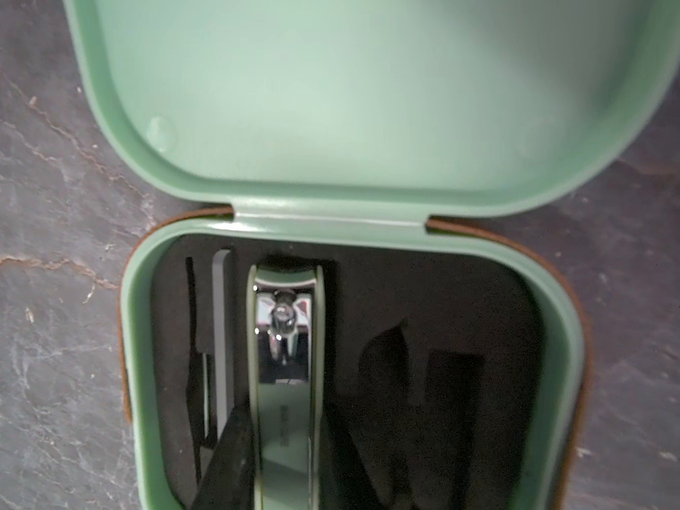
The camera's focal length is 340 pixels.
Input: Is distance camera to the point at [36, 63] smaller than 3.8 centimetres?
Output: no
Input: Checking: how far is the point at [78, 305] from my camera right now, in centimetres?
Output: The range from the camera to the point at [78, 305] is 10.8 centimetres.
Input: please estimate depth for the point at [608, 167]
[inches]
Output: From the lens, the point at [608, 167] is about 3.4 inches away.
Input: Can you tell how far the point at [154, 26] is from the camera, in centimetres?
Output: The point at [154, 26] sits 6.1 centimetres from the camera.
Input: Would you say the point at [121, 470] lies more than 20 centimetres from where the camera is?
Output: no
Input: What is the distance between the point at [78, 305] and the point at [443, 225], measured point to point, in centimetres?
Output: The straight-line distance between the point at [78, 305] and the point at [443, 225] is 12.1 centimetres.
